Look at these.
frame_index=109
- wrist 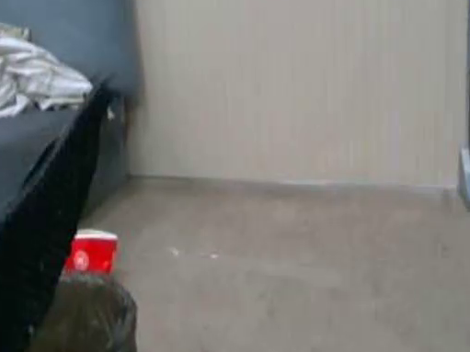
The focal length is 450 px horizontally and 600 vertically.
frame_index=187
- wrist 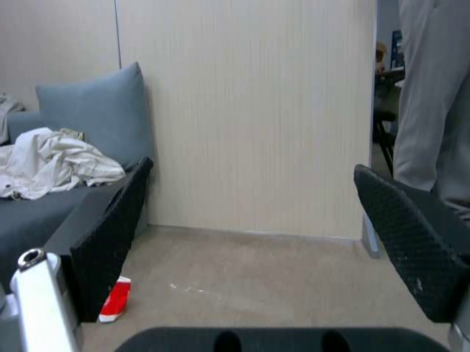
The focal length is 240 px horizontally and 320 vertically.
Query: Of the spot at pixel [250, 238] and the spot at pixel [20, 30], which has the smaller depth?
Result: The spot at pixel [250, 238].
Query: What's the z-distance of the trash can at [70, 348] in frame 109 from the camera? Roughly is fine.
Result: 657 mm.
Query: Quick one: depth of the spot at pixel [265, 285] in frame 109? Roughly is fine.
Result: 1063 mm.
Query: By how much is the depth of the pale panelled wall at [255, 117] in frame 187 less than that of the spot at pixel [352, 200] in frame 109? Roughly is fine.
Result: 229 mm.
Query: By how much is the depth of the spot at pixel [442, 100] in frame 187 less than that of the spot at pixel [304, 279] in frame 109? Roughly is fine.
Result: 280 mm.
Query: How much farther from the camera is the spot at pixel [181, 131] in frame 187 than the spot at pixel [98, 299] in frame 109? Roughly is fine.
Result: 648 mm.
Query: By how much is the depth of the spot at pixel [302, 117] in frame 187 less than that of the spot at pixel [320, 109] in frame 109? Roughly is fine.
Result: 334 mm.
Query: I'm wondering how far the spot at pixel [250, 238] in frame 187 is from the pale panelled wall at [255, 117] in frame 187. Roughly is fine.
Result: 456 mm.
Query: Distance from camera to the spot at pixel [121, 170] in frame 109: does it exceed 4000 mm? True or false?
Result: False.
